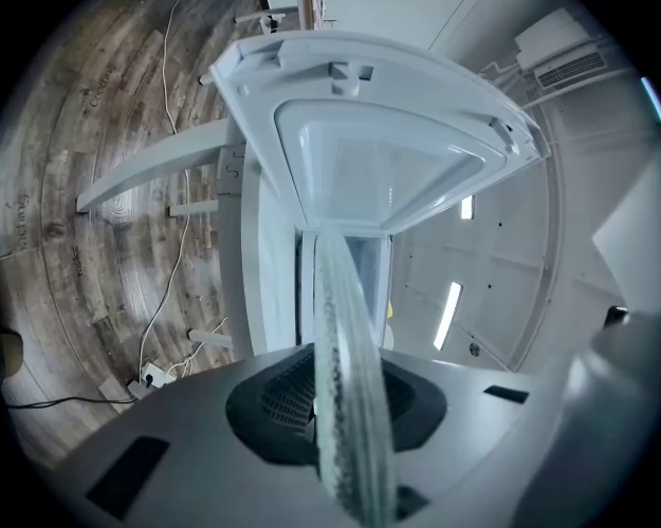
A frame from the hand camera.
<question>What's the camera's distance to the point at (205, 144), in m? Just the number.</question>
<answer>0.159</answer>
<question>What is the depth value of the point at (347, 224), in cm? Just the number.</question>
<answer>34.1</answer>
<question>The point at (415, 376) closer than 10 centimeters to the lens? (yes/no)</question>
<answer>yes</answer>
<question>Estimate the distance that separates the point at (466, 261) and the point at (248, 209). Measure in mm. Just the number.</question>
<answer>3466</answer>
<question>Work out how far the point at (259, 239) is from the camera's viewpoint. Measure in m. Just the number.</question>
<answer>0.169</answer>
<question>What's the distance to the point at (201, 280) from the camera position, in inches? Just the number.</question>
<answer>35.4</answer>
